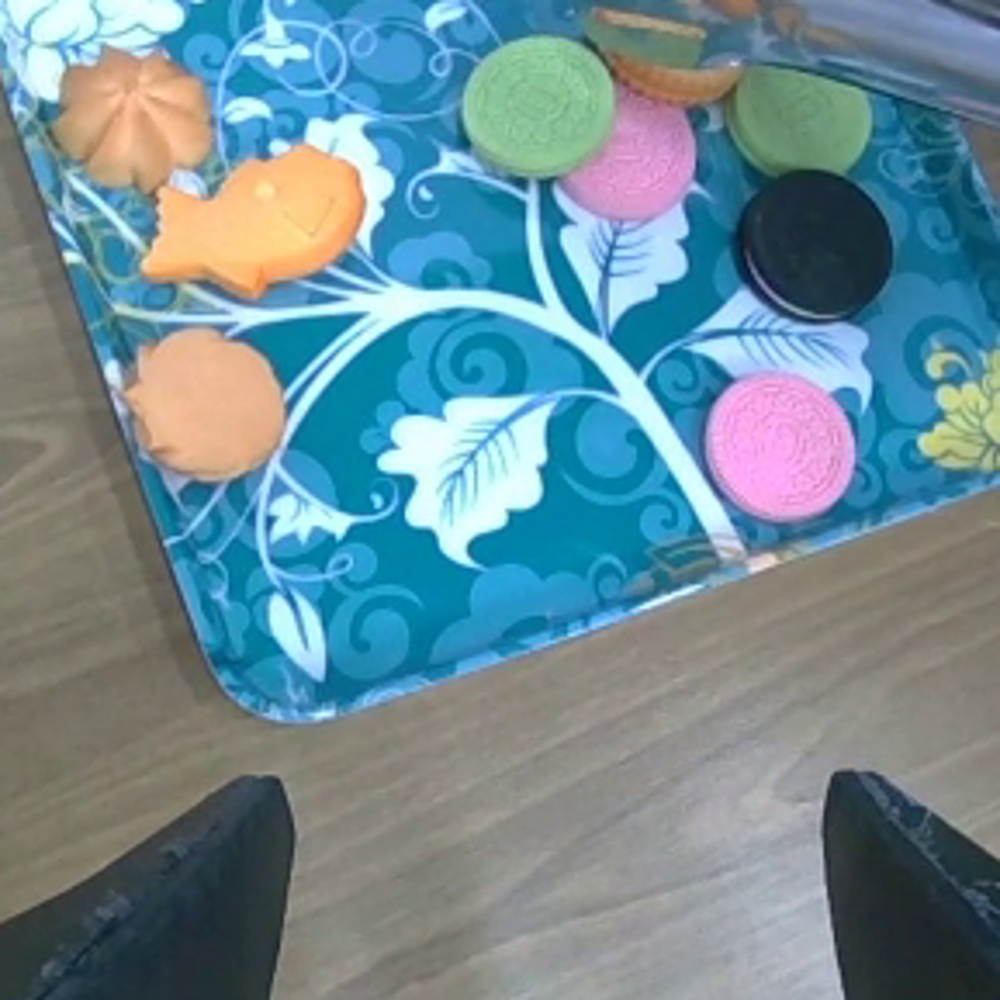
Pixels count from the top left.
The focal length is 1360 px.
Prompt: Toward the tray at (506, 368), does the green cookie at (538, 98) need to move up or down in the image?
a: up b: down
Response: b

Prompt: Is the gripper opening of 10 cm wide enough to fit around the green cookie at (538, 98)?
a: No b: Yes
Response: b

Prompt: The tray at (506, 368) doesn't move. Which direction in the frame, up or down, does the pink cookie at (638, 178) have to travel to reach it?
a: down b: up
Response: a

